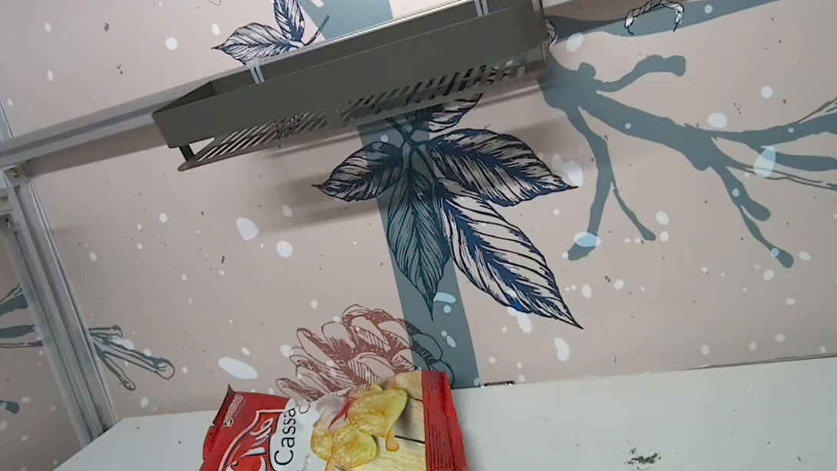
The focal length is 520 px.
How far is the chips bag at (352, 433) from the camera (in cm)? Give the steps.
Actual size: about 26.3 cm
Edge pixels: (201, 468), (454, 410)
Size in pixels = sqrt((454 - 201)^2 + (468 - 410)^2) = 260 px
Depth = focal length * actual size / size in pixels = 520 * 26.3 / 260 = 52.6 cm
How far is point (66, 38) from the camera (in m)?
0.726
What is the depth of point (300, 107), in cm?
49.2
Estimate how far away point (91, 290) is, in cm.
81.0
